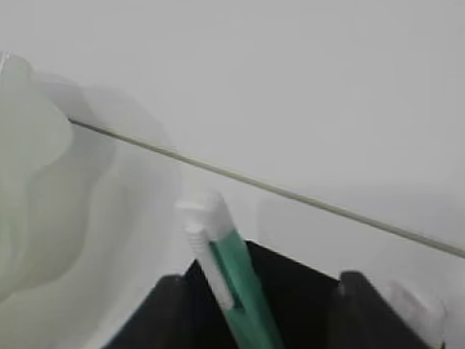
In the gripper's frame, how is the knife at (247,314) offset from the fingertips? 1 mm left / 49 mm down / 56 mm forward.
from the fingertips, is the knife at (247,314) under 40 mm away No.
